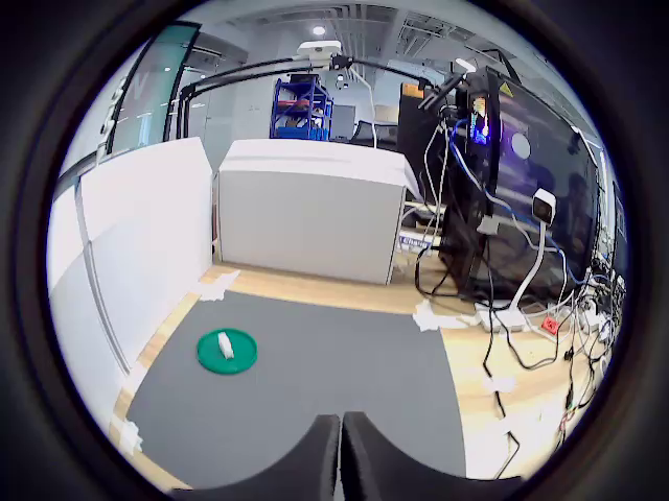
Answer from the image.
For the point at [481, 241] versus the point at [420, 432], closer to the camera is the point at [420, 432].
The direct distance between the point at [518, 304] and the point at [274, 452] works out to 53.4cm.
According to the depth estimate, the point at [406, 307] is 48.0cm from the camera.
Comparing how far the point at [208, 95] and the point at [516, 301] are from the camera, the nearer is the point at [516, 301].
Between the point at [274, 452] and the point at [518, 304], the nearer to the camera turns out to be the point at [274, 452].
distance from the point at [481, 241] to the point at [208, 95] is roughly 403.4cm
